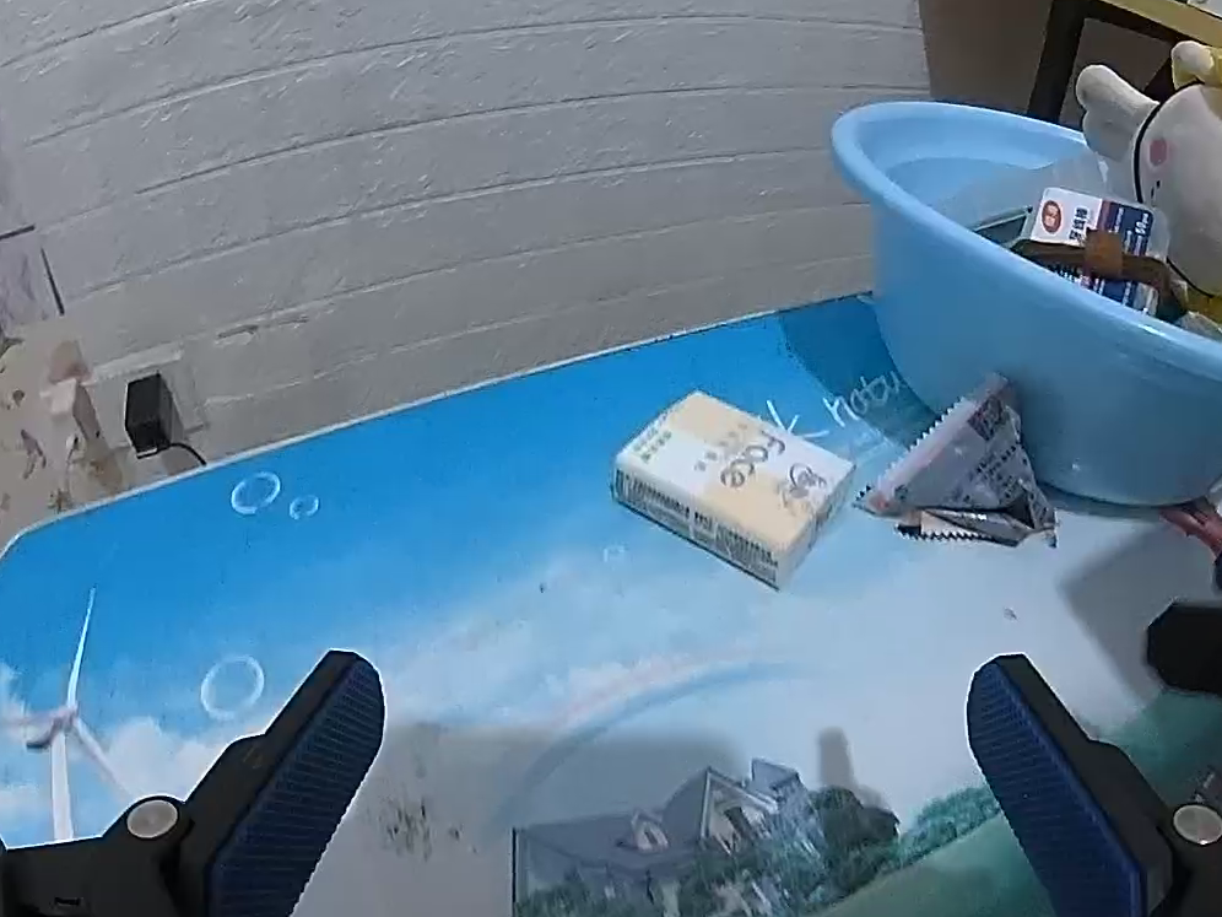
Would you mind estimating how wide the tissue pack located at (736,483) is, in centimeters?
6.4 cm.

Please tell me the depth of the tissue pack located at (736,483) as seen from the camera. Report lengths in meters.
0.226 m.

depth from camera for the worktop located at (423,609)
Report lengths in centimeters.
21.1 cm.

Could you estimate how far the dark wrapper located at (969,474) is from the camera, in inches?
9.1 in.

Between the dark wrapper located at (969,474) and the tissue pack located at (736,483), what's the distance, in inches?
3.1 in.

